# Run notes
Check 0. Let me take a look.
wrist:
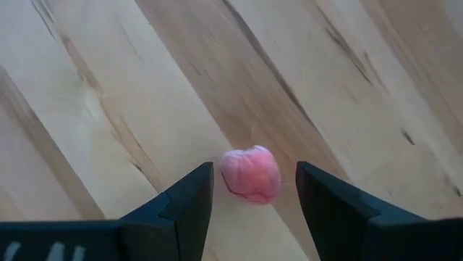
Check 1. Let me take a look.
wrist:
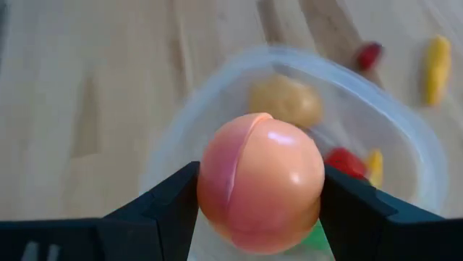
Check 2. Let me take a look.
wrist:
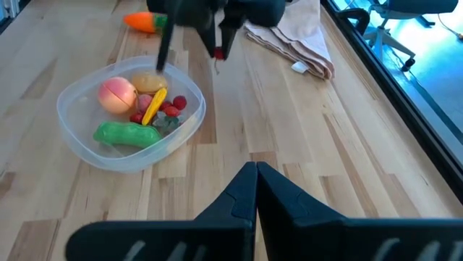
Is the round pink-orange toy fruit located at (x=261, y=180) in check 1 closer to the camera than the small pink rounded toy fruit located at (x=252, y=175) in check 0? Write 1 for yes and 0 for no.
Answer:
1
